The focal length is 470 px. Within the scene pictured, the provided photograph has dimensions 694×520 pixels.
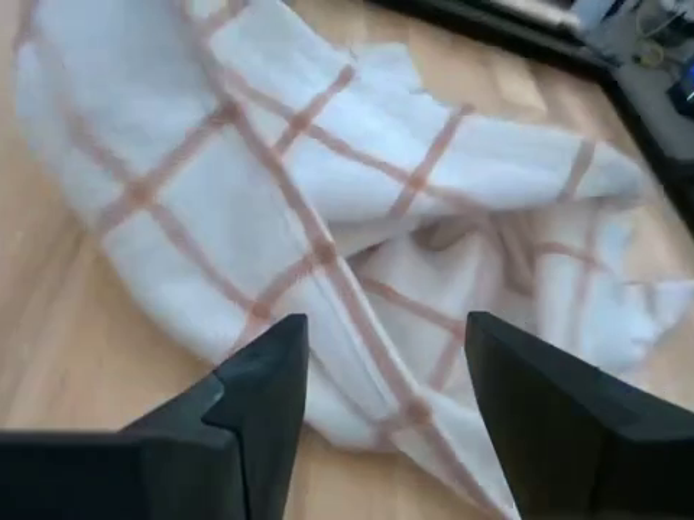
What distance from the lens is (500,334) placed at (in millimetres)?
92

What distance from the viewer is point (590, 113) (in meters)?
0.459

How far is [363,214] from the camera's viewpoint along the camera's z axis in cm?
18.9

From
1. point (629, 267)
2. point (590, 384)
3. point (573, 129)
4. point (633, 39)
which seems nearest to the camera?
point (590, 384)

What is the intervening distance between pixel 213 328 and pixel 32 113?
108mm

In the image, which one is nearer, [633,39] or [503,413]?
[503,413]

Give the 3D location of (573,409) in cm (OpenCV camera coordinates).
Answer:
(3.2, 2.1, 6.7)

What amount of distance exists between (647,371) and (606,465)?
9.85 inches

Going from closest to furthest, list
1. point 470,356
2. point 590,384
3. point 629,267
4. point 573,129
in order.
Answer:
point 590,384
point 470,356
point 629,267
point 573,129

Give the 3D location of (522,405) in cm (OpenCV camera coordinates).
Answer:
(3.0, 2.5, 8.1)

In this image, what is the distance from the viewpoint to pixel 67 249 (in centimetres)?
19.6

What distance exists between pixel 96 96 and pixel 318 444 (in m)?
0.158

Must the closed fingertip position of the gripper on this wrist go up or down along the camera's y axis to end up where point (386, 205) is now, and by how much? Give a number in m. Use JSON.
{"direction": "up", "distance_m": 0.040}

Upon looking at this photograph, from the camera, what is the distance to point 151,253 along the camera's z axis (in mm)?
177

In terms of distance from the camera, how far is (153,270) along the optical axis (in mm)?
177

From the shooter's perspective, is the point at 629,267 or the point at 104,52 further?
the point at 629,267

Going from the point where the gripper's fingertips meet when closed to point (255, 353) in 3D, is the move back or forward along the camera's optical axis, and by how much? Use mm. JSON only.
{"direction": "back", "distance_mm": 28}

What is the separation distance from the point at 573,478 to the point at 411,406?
0.325 feet

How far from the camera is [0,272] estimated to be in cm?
18.1

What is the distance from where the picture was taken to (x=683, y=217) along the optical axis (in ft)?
1.282

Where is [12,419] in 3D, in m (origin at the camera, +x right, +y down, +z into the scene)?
(-0.112, 0.053, 0.153)

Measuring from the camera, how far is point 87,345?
175 mm

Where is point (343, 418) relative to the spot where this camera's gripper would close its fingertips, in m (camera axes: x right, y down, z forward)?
(-0.010, 0.040, 0.063)

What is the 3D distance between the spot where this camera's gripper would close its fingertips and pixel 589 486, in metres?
0.053

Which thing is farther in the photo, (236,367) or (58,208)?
(58,208)

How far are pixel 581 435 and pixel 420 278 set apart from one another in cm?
14.7
